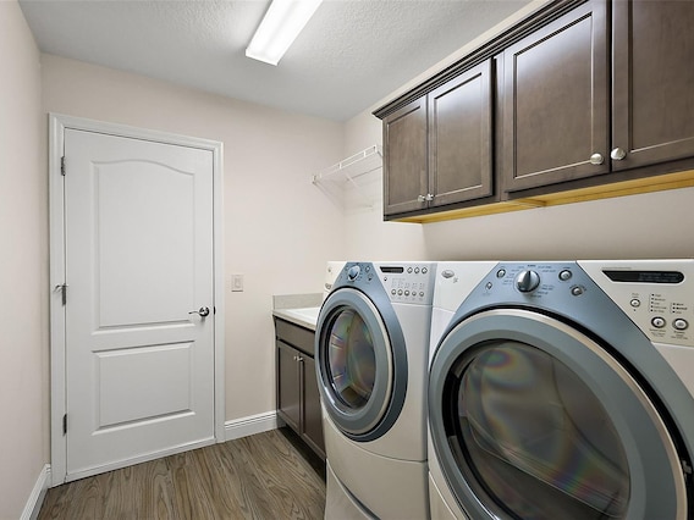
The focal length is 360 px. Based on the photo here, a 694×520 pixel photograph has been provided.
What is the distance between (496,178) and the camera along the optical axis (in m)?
1.48

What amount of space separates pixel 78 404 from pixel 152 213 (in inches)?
48.7

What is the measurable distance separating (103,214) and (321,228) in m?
1.53

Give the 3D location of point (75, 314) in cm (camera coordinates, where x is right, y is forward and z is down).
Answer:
(-163, 214, 33)

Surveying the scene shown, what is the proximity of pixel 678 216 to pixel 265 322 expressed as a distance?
2410 millimetres

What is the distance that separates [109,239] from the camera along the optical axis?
2.22 m

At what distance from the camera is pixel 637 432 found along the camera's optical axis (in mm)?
702

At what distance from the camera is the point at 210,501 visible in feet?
6.35

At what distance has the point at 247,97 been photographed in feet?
8.62

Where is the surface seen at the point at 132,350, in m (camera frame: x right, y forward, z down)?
(-1.37, 2.29, 0.58)

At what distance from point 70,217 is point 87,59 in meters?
0.95

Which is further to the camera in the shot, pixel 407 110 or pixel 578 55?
pixel 407 110

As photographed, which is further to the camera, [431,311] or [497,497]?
[431,311]

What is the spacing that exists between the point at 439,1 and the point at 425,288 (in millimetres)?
1375

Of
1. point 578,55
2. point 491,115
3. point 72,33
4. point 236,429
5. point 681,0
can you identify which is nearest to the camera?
point 681,0

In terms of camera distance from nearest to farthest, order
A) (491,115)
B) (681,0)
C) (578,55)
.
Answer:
(681,0) < (578,55) < (491,115)

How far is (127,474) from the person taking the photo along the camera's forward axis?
218 centimetres

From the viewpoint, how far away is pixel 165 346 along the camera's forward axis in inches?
94.0

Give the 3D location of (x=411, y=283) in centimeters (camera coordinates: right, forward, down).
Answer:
(23, 130, 9)

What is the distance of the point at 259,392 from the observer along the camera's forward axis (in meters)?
2.74

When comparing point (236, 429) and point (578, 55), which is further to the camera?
point (236, 429)

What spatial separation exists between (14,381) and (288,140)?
7.28 feet

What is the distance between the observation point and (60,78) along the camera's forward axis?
2.10 m
